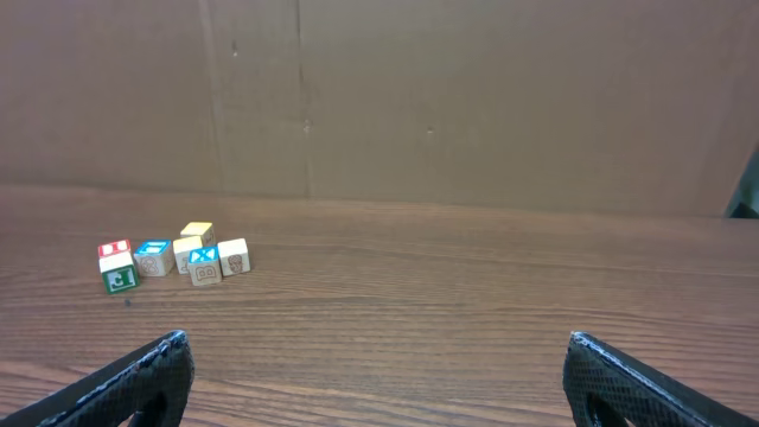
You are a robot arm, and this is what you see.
To sit at the horizontal centre of the frame, the pale block near column 154, row 255 should move right.
Centring the dog block near column 233, row 248 horizontally in the photo means moving it to the right.
